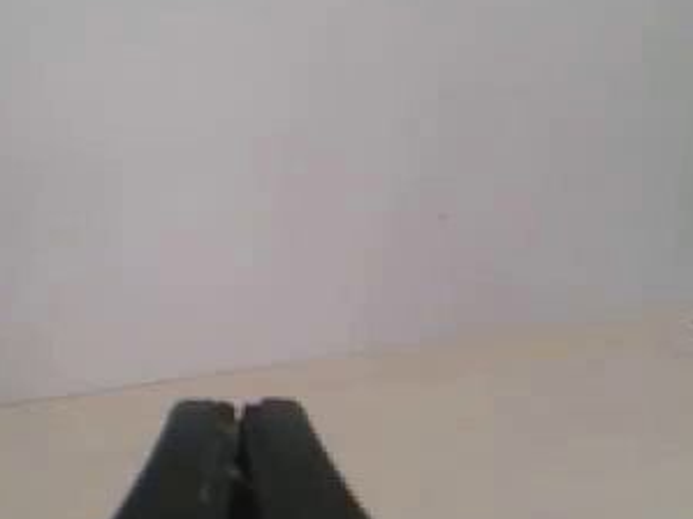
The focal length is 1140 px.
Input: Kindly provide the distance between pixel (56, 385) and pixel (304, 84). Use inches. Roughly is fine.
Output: 10 inches.
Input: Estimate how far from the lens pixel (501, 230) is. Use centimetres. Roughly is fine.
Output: 67 centimetres.
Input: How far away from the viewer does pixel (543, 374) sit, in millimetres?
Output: 641 millimetres.
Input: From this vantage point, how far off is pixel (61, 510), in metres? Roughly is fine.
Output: 0.58 metres.
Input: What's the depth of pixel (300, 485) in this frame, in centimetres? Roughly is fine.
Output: 10 centimetres.
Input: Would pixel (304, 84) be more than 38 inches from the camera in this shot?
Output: No.
